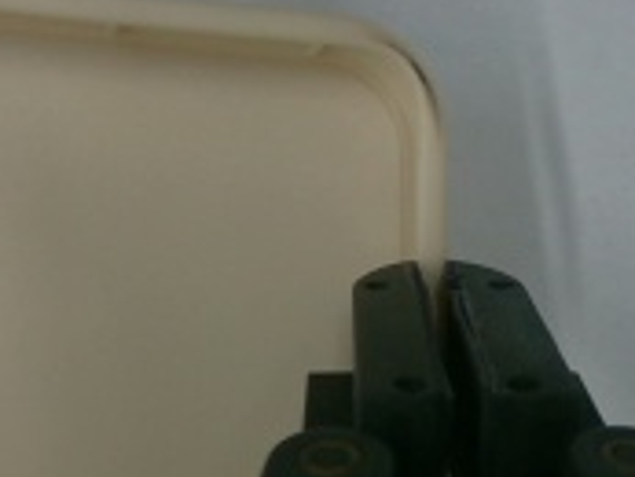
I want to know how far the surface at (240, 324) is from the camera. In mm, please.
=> ~134 millimetres
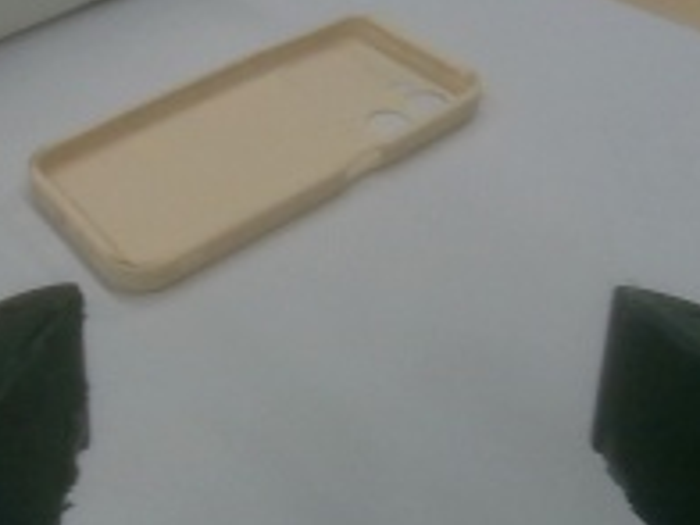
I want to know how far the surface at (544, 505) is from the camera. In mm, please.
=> ~200 millimetres
